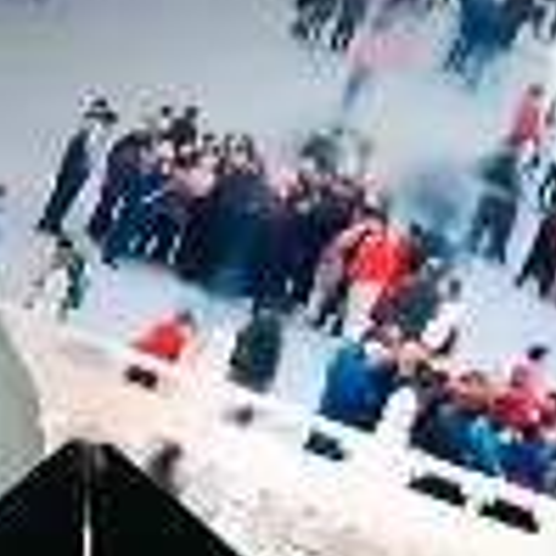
Along the viewing direction, how far away is the point at <199, 109>, in metres? A rough figure will do. Digits only.

0.46

Estimate the true distance between the point at <199, 109> and the point at <553, 204>. (in metres) A rough figure will do. Digits only.

0.12

Estimate the distance from the camera to the point at <480, 345>. (in metres) A rough figure will do. Digits only.

0.42

